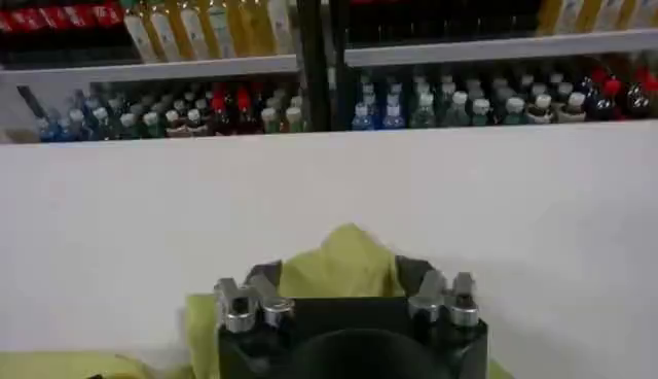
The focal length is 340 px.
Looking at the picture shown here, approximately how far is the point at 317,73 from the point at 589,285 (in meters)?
0.655

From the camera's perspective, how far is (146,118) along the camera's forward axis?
98.1cm

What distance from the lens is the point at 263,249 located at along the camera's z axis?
253mm

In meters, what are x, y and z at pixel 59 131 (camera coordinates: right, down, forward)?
(-0.818, -0.193, 1.004)

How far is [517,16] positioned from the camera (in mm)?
741

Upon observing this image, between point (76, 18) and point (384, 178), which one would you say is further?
point (76, 18)

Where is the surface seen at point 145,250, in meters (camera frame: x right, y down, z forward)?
(-0.145, 0.042, 0.262)

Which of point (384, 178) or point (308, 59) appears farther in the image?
point (308, 59)

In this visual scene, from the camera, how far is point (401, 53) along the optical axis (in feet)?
2.541

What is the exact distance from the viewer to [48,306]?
0.751ft

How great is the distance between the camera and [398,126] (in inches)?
34.91

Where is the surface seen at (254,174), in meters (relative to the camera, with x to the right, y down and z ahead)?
(-0.075, -0.021, 0.327)

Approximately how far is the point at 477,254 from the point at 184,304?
19.9 centimetres

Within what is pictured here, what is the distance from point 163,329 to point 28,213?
216 millimetres

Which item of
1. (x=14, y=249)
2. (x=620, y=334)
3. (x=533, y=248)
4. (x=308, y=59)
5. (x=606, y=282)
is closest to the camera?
(x=620, y=334)

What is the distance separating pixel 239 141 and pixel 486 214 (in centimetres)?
26.2

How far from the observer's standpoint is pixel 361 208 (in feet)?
0.913

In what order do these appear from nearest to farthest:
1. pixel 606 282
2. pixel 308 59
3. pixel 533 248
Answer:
pixel 606 282 → pixel 533 248 → pixel 308 59

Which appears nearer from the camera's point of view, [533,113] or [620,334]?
[620,334]

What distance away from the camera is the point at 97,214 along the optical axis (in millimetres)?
301

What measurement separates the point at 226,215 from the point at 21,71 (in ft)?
3.311

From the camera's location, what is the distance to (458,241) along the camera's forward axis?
24.3cm

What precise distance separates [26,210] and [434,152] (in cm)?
38.9
